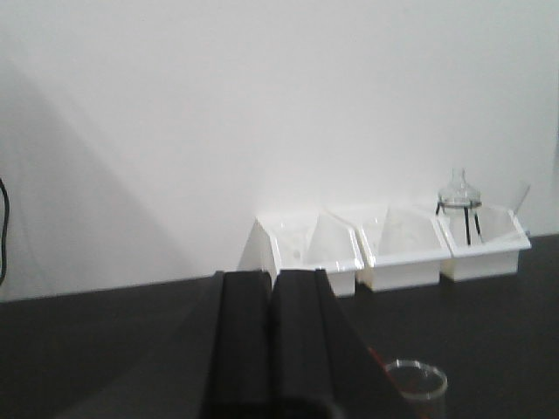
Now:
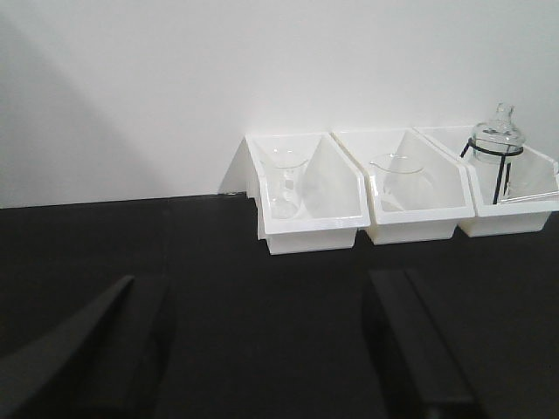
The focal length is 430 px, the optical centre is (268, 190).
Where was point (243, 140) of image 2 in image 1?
[255, 221]
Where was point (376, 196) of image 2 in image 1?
[366, 245]
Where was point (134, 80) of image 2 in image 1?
[168, 179]
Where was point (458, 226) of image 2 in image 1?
[442, 271]
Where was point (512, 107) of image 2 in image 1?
[463, 169]
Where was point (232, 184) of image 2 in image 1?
[248, 262]
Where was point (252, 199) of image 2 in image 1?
[267, 272]
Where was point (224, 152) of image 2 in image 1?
[240, 233]
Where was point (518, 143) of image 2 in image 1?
[476, 198]
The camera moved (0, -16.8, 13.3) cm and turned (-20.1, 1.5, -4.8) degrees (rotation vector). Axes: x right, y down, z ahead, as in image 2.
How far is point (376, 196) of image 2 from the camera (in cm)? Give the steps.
Same point in image 1: (366, 245)
Lens distortion: small
Without the rotation = (366, 245) rotated by (20.1, -1.5, 4.8) degrees = (357, 100)
Parallax in y = 100 − 196 = -96 px
Pixels from centre = 100 − 190 = -90 px
Depth = (focal length × move down − pixels from centre × move ahead) ÷ parallax = (430 × (-16.8) − (-90) × 13.3) ÷ (-96) = (-7224 − (-1197)) ÷ (-96) = -6027 ÷ (-96) = 62.8 cm
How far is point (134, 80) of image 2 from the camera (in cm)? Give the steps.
Same point in image 1: (168, 179)
Lens distortion: small
Without the rotation = (168, 179) rotated by (20.1, -1.5, 4.8) degrees = (156, 10)
Parallax in y = 10 − 80 = -70 px
Pixels from centre = 10 − 190 = -180 px
Depth = (focal length × move down − pixels from centre × move ahead) ÷ parallax = (430 × (-16.8) − (-180) × 13.3) ÷ (-70) = (-7224 − (-2394)) ÷ (-70) = -4830 ÷ (-70) = 69.0 cm
